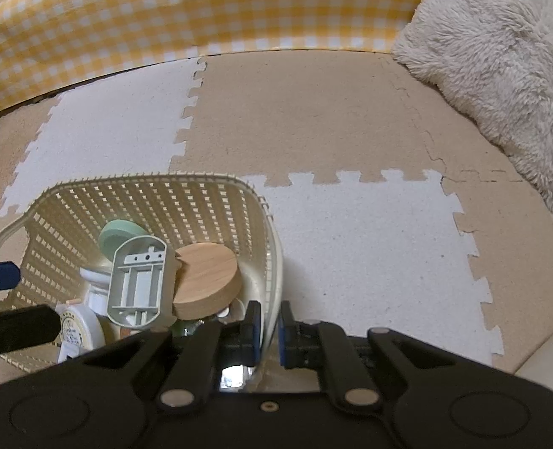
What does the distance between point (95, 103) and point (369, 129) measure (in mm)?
418

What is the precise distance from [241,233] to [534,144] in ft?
1.123

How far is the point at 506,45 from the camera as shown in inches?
9.56

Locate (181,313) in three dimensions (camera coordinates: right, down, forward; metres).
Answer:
(-0.063, 0.059, 0.198)

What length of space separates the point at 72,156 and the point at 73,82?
8.99 inches

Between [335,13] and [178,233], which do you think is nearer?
[178,233]

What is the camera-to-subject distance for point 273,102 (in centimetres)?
38.0

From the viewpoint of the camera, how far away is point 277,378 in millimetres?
199

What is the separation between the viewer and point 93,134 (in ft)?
1.240

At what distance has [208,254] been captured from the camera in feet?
0.748

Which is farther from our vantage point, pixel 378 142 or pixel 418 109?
pixel 418 109

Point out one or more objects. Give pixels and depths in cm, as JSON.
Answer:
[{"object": "grey plastic shell", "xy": [136, 285], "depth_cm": 20.0}, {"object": "cream slotted basket", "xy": [147, 198], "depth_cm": 20.8}, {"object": "round wooden lid", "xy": [208, 278], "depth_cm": 21.0}, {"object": "yellow checked cushion wall", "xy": [181, 8], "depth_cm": 37.4}, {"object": "fluffy pillow", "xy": [518, 63], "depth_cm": 24.0}, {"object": "green disc", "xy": [118, 235], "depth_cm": 22.9}]

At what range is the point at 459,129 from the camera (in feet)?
1.133

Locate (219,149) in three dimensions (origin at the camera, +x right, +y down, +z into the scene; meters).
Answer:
(-0.064, -0.083, 0.338)

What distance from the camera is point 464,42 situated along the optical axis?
29.3 centimetres

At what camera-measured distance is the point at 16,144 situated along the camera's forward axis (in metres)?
0.397

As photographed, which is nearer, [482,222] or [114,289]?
[114,289]

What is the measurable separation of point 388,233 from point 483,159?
0.587 feet
